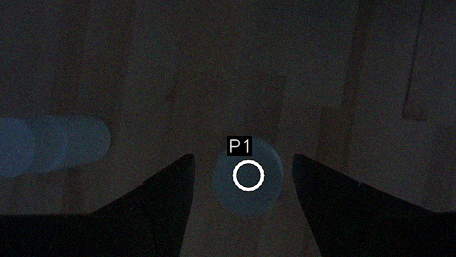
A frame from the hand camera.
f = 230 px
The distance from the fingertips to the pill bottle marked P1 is 10 mm.
